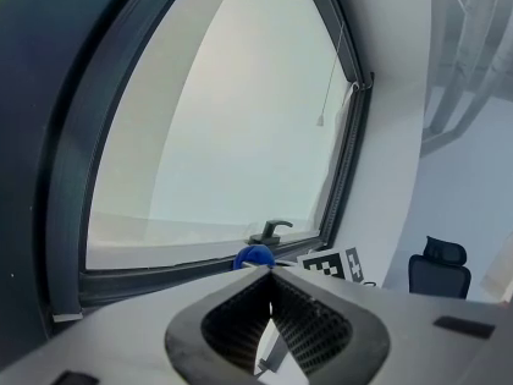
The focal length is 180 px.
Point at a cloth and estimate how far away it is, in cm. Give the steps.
Pixel: (254, 257)
Endpoints: (236, 257), (273, 254)
Apparent span = √((273 − 236)² + (257 − 254)²) = 37 px
Actual span ≈ 6.6 cm
Distance = focal length × actual span ÷ apparent span = 180 × 6.6 ÷ 37 = 32.1 cm
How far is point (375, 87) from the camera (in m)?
0.80
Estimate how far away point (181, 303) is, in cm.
6.6
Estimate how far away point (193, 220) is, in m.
0.31
